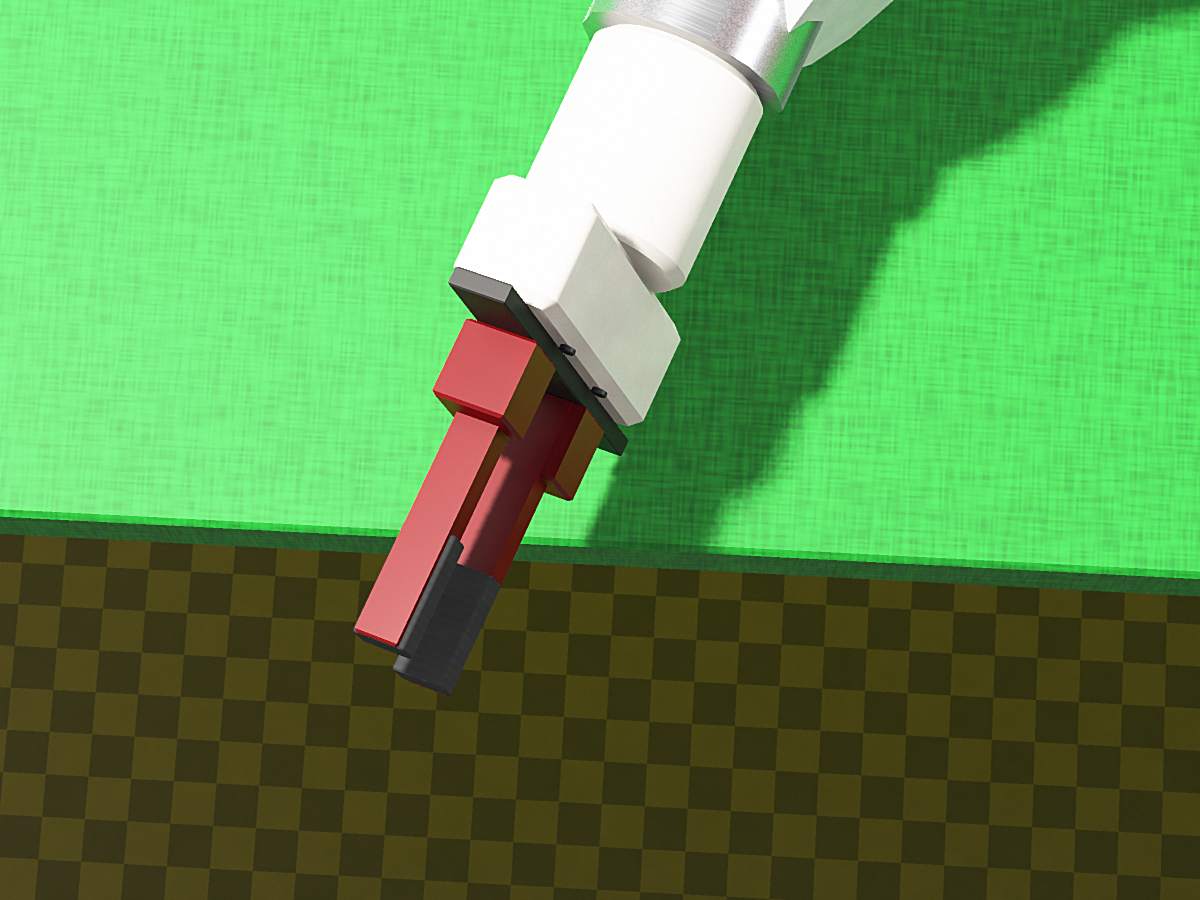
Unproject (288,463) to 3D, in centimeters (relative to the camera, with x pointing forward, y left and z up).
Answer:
(129.5, 9.7, -0.4)

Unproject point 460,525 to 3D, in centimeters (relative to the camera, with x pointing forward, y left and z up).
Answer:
(117.4, 4.0, -2.1)

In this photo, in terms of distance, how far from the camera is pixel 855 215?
1312 millimetres

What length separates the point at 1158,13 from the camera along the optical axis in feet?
4.351

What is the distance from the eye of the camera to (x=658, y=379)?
124.5 cm

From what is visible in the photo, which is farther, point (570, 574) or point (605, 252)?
point (570, 574)

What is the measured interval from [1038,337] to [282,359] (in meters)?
0.237

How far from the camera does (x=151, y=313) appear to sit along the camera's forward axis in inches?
51.45

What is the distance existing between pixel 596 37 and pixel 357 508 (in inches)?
6.83

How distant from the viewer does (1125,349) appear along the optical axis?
130.0 centimetres

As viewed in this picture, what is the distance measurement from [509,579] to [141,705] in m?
0.209

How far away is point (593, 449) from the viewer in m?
1.231

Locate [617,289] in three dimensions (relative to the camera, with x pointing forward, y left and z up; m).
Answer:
(1.195, -0.005, 0.046)

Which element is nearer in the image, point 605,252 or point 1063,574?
point 605,252

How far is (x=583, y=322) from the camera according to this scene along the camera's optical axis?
1.181m

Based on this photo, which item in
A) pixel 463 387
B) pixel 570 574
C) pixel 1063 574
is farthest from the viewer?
pixel 570 574

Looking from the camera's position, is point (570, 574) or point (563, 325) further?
point (570, 574)

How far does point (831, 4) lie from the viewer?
4.016ft

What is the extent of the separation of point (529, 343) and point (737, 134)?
3.76 inches

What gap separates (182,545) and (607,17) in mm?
1067

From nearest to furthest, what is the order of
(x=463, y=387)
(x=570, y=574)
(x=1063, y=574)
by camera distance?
(x=463, y=387) → (x=1063, y=574) → (x=570, y=574)

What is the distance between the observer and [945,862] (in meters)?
2.197

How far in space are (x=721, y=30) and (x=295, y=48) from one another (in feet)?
0.604
